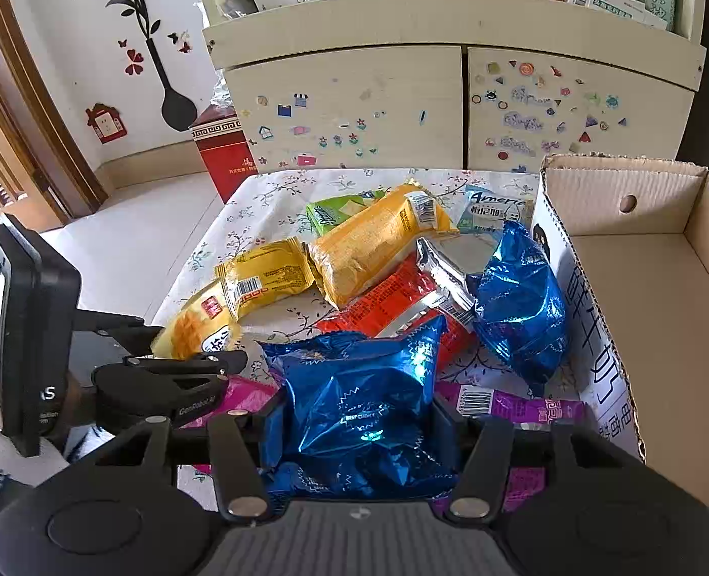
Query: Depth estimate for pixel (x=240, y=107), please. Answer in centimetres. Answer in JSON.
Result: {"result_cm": 39.9}
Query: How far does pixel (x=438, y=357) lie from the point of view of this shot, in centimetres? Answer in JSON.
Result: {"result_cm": 22.8}
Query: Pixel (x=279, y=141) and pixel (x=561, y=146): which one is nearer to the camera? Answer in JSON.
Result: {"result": "pixel (x=561, y=146)"}
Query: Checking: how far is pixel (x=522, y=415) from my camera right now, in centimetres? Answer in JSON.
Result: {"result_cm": 18.0}
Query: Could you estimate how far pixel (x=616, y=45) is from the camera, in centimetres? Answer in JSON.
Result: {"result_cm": 24.0}
